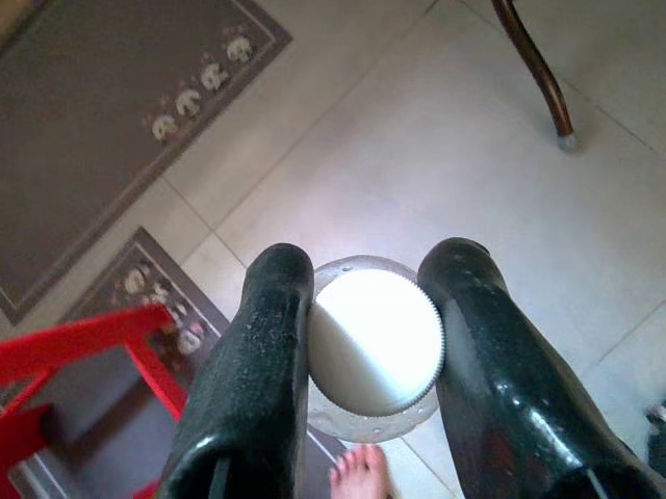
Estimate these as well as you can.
closer one? the surface at [7, 250] / the white ribbed cap near [377, 344] the white ribbed cap near [377, 344]
I'm trying to tell which is farther from the camera, the surface at [204, 286] or the surface at [494, 342]. the surface at [204, 286]
depth check: the surface at [430, 279] vs the surface at [406, 42], which is farther the surface at [406, 42]
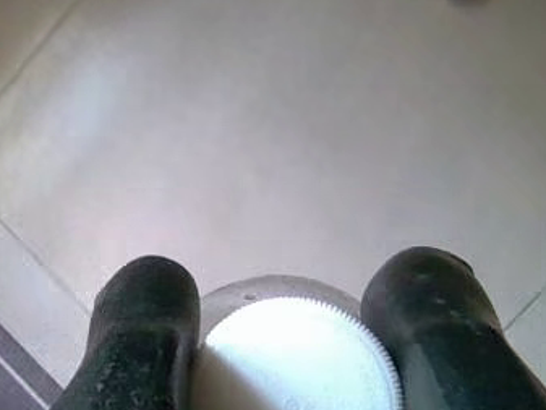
I'm trying to tell which is farther from the camera, the surface at [253, 318] or the floor tiles near [247, 89]. the floor tiles near [247, 89]
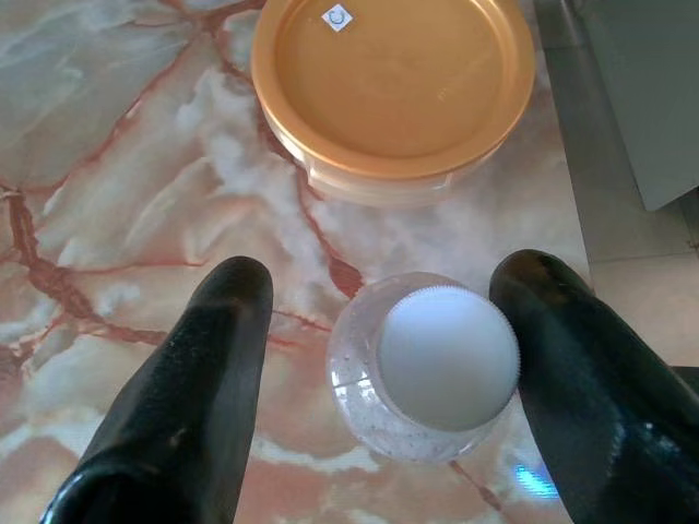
I'm trying to tell which is farther from the camera, the bottle near [437, 366] or the surface at [59, 424]. the surface at [59, 424]
